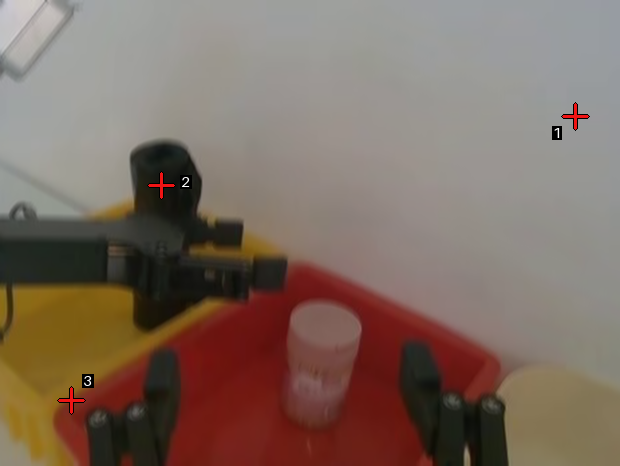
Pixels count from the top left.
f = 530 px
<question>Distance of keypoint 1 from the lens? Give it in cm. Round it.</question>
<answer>Roughly 32 centimetres.</answer>
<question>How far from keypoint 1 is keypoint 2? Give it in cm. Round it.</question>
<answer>Looks like 27 centimetres.</answer>
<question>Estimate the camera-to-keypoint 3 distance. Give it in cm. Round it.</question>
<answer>Roughly 28 centimetres.</answer>
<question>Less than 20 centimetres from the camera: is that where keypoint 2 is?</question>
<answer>nope</answer>
